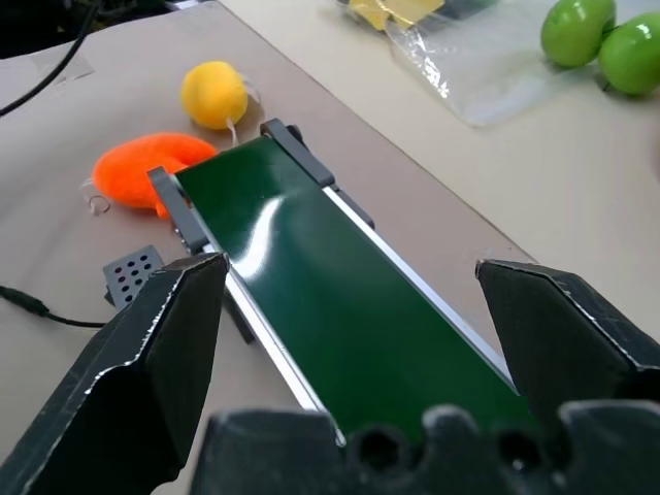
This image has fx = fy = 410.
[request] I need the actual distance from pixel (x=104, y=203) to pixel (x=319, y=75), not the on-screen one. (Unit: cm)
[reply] 27.4 cm
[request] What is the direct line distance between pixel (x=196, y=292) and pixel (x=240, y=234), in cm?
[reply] 17.6 cm
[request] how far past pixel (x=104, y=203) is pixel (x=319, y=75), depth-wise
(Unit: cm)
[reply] 11.7 cm
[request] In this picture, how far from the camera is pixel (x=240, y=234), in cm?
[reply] 25.2 cm
